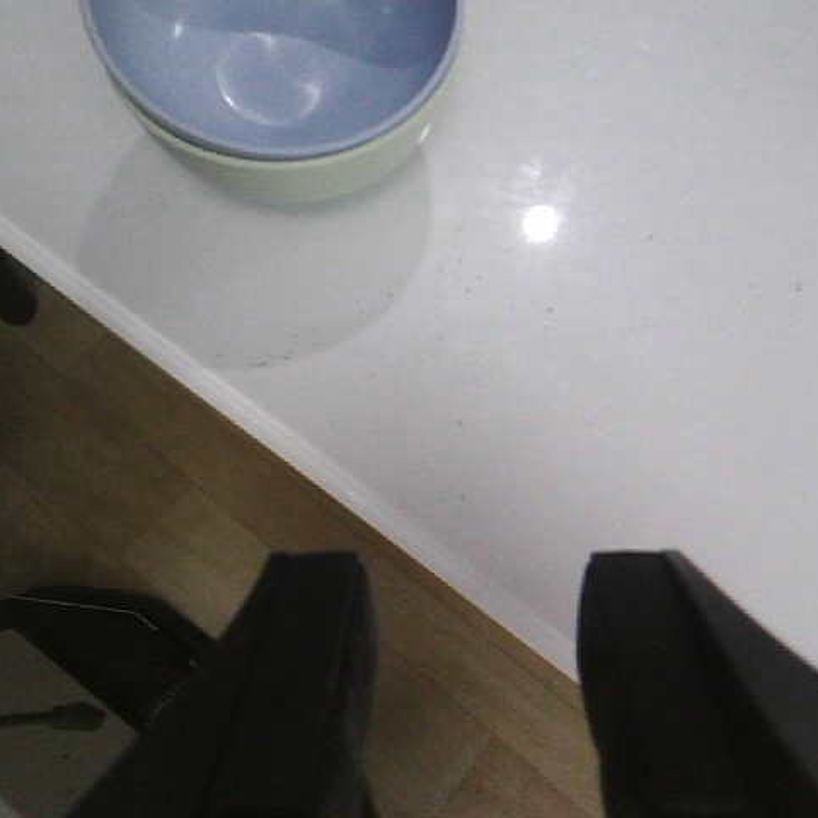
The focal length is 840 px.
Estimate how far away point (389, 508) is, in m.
0.31
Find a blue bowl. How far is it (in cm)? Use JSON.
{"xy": [247, 77], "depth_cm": 35.6}
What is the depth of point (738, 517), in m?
0.31
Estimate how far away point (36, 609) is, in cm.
92.8
